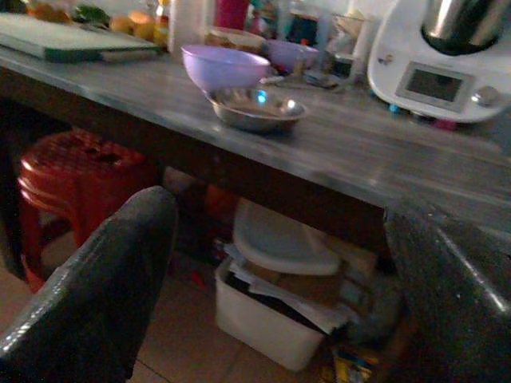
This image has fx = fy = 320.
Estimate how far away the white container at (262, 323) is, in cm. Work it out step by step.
True size: about 30.4 cm
Edge pixels: (216, 286), (308, 361)
Size in the image = sqrt((308 - 216)^2 + (361 - 286)^2) = 119 px
Distance = focal length * true size / size in the image = 320 * 30.4 / 119 = 81.7 cm
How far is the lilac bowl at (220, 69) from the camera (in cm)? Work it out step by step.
True size: about 12.9 cm
Edge pixels: (185, 66), (265, 74)
Size in the image = sqrt((265 - 185)^2 + (74 - 66)^2) = 80 px
Distance = focal length * true size / size in the image = 320 * 12.9 / 80 = 51.6 cm
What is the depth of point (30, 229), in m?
0.852
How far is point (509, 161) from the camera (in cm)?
49.6
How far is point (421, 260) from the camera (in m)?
0.078
